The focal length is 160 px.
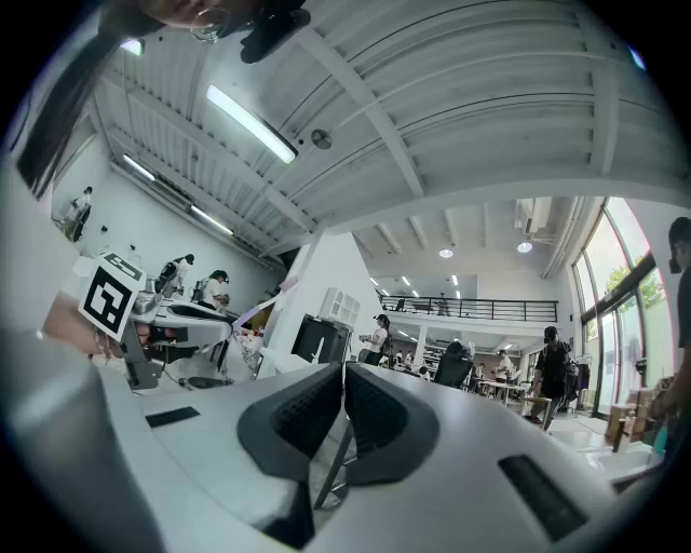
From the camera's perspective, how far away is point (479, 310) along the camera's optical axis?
530.1cm

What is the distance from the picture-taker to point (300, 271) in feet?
7.46

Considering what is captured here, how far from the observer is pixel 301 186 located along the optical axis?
211.9 centimetres

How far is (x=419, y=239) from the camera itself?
701.6 cm

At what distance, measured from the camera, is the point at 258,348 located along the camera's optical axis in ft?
6.30

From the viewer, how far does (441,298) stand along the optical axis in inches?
254.01

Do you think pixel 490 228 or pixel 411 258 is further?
pixel 411 258

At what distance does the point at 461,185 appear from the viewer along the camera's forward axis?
4.045 ft

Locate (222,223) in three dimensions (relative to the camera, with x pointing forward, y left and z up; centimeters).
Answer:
(346.0, 315.7, 146.4)

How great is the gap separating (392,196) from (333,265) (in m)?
2.20

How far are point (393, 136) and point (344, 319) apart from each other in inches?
136.07

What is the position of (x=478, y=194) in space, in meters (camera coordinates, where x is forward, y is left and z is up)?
(1.168, -1.231, 0.795)

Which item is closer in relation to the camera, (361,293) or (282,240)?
(282,240)

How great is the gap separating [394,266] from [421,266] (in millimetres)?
1395

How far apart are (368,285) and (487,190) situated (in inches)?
149.80

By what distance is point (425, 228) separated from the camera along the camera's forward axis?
646.9 cm

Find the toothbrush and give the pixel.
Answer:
(256, 310)

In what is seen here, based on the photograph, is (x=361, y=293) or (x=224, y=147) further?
(x=361, y=293)
